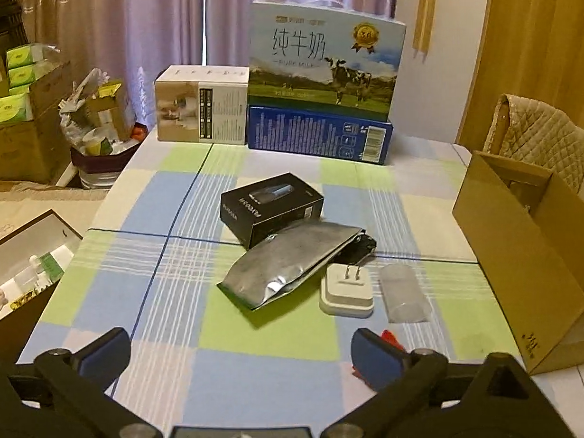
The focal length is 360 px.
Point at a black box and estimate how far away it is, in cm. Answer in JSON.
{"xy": [257, 209], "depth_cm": 46.8}
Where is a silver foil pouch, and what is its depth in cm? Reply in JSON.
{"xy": [289, 256], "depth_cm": 40.2}
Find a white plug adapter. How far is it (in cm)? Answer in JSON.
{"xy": [345, 286], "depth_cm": 39.4}
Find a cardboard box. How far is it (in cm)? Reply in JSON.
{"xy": [524, 226], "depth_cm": 34.9}
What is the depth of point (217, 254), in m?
0.468
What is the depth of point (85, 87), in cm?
109.5
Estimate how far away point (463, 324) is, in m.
0.380
